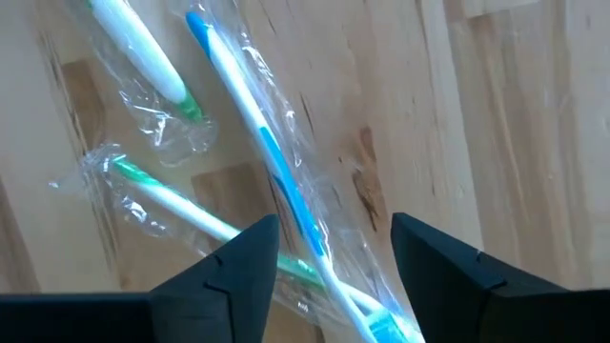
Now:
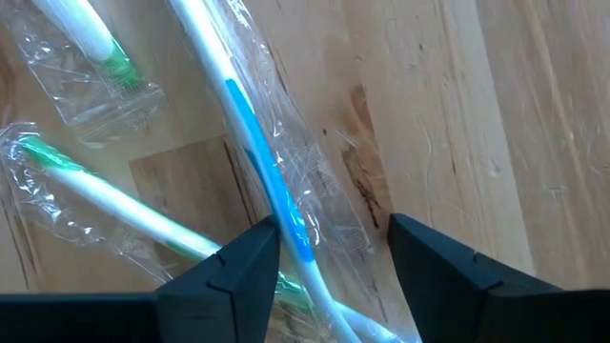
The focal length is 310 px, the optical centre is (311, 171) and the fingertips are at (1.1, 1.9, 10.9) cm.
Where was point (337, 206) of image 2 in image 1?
[343, 215]
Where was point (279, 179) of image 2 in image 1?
[300, 198]
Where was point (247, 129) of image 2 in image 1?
[275, 162]
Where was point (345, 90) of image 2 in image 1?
[356, 130]
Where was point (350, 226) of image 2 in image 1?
[353, 230]
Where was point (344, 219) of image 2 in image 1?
[348, 225]
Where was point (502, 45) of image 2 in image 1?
[472, 101]
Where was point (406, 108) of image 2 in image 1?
[400, 144]
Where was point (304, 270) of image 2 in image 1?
[318, 261]
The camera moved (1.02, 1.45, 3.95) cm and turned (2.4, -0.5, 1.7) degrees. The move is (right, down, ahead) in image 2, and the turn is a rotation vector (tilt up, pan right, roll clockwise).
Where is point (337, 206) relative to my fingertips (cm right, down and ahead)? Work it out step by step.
In image 1: (343, 215)
Lens distortion: small
Corrected for the turn = (343, 215) rotated by (-2.4, 0.5, -1.7) degrees = (347, 227)
Disparity in y = 227 - 206 = 21 px
Pixels from centre = 227 - 171 = 56 px
Depth = (focal length · move down - pixels from centre · move ahead) / disparity = (310 · 1.45 - 56 · 3.95) / 21 = (449.5 - 221.2) / 21 = 228.3 / 21 = 10.9 cm
Right of the camera = (x - centre x) · depth / focal length = (337 - 311) · 10.9 / 310 = 0.9 cm
Down from the camera = (y - centre y) · depth / focal length = (206 - 171) · 10.9 / 310 = 1.2 cm
Offset = (right, down, depth) - fingertips = (0.9, 1.2, 10.9) - (1.1, 1.9, 10.9) = (-0.2, -0.7, 0.0) cm
Between the fingers? yes
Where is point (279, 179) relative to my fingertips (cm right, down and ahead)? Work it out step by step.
In image 1: (300, 198)
Lens distortion: small
Corrected for the turn = (300, 198) rotated by (-2.4, 0.5, -1.7) degrees = (304, 211)
Disparity in y = 211 - 179 = 32 px
Pixels from centre = 211 - 171 = 40 px
Depth = (focal length · move down - pixels from centre · move ahead) / disparity = (310 · 1.45 - 40 · 3.95) / 32 = (449.5 - 158) / 32 = 291.5 / 32 = 9.1 cm
Right of the camera = (x - centre x) · depth / focal length = (279 - 311) · 9.1 / 310 = -0.9 cm
Down from the camera = (y - centre y) · depth / focal length = (179 - 171) · 9.1 / 310 = 0.2 cm
Offset = (right, down, depth) - fingertips = (-0.9, 0.2, 9.1) - (1.1, 1.9, 10.9) = (-2.0, -1.7, -1.8) cm
Between the fingers? no
